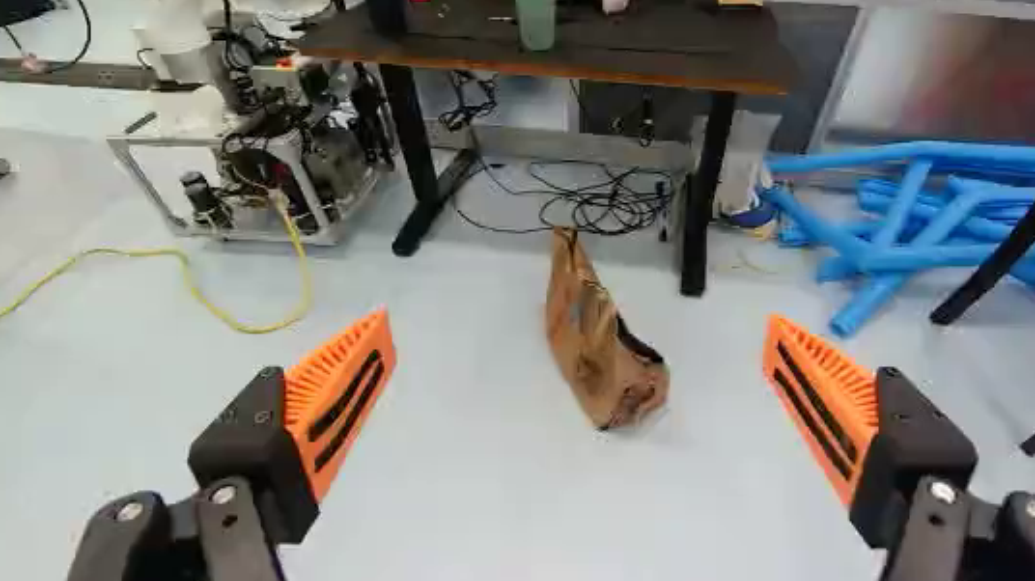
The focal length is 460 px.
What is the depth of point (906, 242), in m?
1.37
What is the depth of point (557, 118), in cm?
176.0
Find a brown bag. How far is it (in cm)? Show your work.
Location: (615, 373)
Opposite edges: (550, 277), (643, 414)
Span in pixels = √((643 − 550)² + (414 − 277)²) = 166 px
Actual span ≈ 36.2 cm
Distance from the camera = focal length × actual span / span in pixels = 460 × 36.2 / 166 = 100.3 cm
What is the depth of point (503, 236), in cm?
150.3
